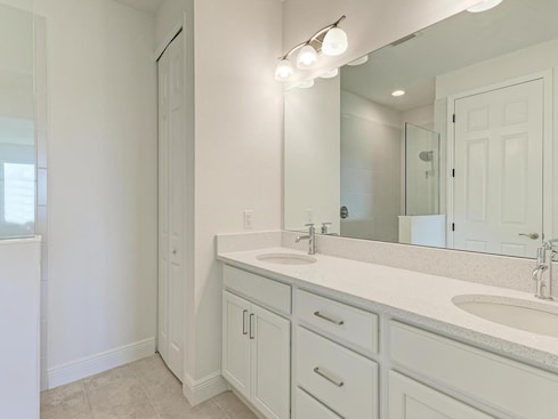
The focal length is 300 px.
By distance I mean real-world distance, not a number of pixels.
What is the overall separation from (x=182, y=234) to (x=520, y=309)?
67.8 inches

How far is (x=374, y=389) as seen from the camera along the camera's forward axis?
1.04 meters

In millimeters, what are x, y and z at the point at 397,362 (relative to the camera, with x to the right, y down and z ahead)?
(378, 487, 977)

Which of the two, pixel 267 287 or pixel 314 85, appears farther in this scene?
pixel 314 85

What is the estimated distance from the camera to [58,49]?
1.91 meters

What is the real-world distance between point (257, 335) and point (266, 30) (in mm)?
1967

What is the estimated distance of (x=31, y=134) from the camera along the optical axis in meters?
1.61

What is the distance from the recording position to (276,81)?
6.90 ft

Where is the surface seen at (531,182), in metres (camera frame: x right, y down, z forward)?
(0.93, -0.10, 1.12)

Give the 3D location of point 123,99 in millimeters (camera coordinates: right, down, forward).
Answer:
(-1158, -819, 2167)

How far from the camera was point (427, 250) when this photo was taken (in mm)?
1418

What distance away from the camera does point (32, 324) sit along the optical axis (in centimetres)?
136

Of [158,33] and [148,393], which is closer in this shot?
[148,393]

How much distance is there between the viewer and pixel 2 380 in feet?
4.28

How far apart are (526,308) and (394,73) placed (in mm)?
1212

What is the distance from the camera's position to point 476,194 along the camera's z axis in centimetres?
127

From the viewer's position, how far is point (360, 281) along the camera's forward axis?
126cm

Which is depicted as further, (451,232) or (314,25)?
(314,25)

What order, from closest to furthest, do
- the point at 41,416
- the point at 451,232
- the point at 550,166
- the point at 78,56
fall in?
the point at 550,166
the point at 451,232
the point at 41,416
the point at 78,56

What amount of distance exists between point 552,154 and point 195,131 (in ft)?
5.38

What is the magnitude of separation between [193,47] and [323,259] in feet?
4.87

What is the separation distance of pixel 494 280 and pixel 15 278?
2.04 m

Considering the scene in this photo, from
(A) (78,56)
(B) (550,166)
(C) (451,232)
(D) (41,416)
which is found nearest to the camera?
(B) (550,166)
